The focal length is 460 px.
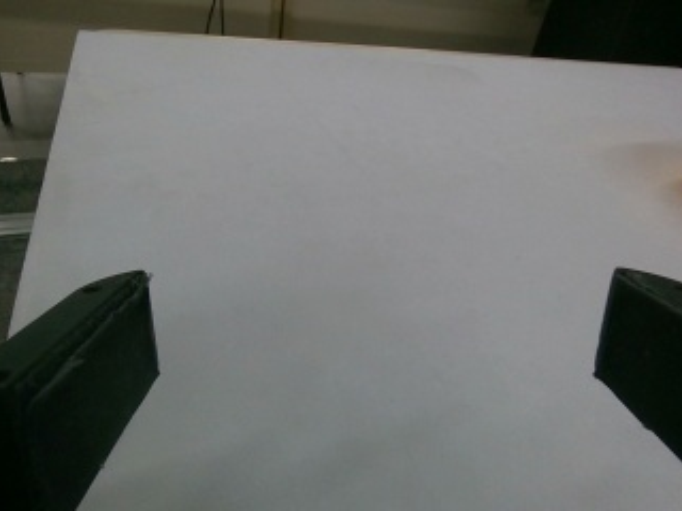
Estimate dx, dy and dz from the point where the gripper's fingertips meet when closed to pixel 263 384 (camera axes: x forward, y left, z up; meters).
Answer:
(0.034, 0.032, -0.034)

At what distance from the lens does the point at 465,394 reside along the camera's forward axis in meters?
0.16

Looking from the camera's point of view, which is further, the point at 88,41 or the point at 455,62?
the point at 455,62

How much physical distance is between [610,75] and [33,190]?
129.1 cm

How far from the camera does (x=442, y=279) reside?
0.20 metres

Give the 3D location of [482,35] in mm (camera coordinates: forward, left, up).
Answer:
(1042, -318, 496)

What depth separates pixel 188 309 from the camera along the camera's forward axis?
16.4cm

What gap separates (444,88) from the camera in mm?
373

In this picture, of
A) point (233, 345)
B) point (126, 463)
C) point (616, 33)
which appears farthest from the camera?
point (616, 33)

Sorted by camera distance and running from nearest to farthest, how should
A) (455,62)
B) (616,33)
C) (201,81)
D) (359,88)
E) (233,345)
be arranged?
1. (233,345)
2. (201,81)
3. (359,88)
4. (455,62)
5. (616,33)

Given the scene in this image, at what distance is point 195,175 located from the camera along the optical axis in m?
0.23

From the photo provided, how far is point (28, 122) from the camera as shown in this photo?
133.4 centimetres

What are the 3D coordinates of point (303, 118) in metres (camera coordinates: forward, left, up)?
(0.293, 0.024, 0.087)

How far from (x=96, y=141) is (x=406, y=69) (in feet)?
0.85

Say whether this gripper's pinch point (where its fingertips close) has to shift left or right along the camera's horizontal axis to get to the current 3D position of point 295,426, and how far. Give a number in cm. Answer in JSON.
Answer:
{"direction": "left", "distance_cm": 2.1}

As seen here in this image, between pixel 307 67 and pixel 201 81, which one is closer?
pixel 201 81

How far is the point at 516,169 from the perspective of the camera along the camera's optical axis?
0.952ft

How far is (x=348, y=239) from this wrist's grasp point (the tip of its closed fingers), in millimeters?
97

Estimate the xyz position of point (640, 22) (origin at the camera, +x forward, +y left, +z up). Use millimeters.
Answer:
(854, -549, 428)

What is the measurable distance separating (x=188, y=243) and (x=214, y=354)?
56mm

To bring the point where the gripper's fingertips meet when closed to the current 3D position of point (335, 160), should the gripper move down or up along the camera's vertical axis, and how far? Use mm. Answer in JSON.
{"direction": "up", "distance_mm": 61}

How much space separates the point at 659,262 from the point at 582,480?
147mm

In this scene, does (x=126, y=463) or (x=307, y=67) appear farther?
(x=307, y=67)

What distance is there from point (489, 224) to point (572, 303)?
5.7 cm

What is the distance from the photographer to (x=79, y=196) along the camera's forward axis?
199mm

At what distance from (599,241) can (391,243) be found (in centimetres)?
11.7

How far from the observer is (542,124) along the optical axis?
35.3 centimetres
